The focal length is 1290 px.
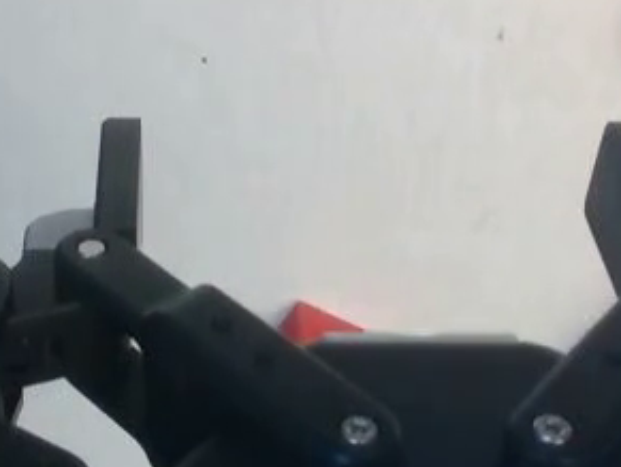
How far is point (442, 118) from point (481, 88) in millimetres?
19

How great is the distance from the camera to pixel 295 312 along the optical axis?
579mm

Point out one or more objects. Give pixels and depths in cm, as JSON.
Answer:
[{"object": "red cube", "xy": [321, 318], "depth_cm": 57.9}]

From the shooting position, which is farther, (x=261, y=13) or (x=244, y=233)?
(x=244, y=233)

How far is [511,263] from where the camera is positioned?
573 millimetres

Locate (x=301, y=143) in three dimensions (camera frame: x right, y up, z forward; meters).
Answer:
(-0.004, 0.036, 0.534)

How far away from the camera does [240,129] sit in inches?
20.84

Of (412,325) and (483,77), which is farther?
(412,325)

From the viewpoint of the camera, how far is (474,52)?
0.514m

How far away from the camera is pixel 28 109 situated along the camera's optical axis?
521 millimetres

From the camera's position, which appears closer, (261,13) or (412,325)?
(261,13)

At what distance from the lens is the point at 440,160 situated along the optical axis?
541mm

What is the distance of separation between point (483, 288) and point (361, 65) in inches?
4.93

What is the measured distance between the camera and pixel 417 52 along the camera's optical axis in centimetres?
51.2

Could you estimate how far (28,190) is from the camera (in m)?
0.542

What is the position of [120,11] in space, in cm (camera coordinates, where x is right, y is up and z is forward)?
(-7.2, 8.4, 49.8)

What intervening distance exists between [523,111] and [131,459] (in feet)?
0.849

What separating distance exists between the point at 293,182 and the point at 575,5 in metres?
0.129
